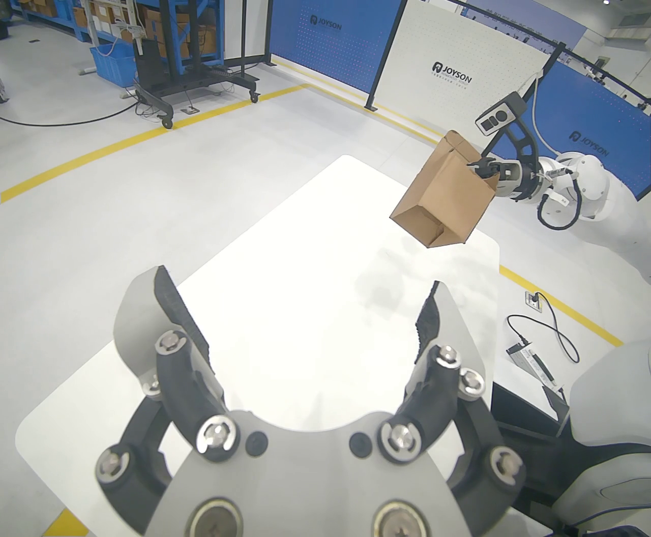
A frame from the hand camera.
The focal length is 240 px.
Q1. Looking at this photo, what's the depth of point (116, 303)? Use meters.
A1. 0.970

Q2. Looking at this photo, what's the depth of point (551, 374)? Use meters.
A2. 1.221

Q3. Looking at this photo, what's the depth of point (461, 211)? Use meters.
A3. 0.292

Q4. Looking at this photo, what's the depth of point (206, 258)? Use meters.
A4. 1.192

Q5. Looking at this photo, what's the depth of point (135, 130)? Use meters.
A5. 1.663

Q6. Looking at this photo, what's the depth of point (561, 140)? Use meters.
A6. 2.141

